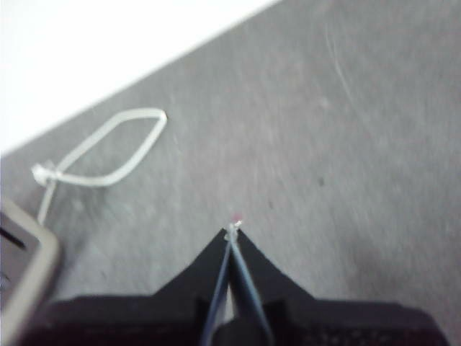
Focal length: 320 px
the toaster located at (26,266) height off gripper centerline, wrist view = 13.9 centimetres down.
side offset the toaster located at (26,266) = 21.6 centimetres to the left.
